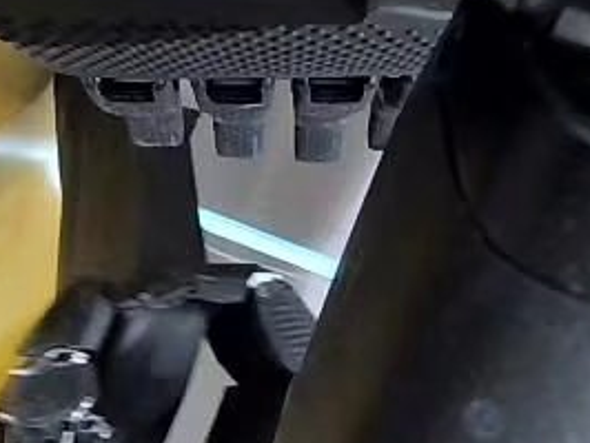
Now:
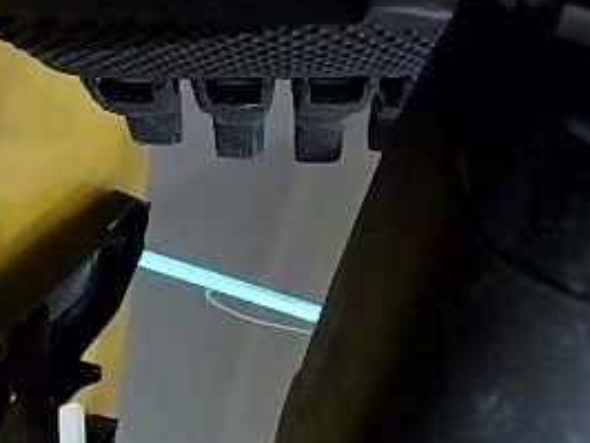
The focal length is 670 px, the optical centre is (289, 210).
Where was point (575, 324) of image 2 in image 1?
on the gripper
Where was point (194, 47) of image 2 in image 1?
on the gripper
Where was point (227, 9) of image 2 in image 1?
on the gripper
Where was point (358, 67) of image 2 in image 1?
on the gripper
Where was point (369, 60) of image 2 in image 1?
on the gripper
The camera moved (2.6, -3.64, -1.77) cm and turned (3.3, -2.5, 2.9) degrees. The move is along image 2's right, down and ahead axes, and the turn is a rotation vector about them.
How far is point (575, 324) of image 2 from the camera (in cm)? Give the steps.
Match in image 1: it moves with the camera, so can't triangulate
Estimated depth ≈ 6.2 cm
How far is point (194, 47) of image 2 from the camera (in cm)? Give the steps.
Match in image 1: it moves with the camera, so can't triangulate
Estimated depth ≈ 8.2 cm
